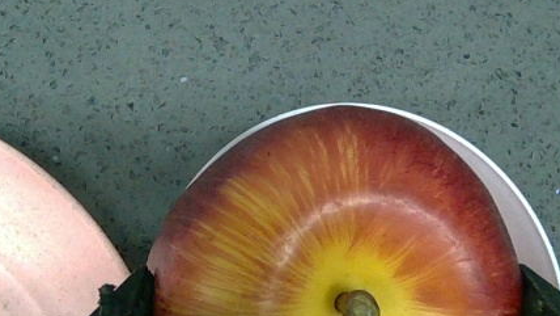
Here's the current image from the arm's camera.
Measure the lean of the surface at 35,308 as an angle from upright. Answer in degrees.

about 66 degrees

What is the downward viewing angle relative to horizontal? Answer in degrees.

about 67 degrees

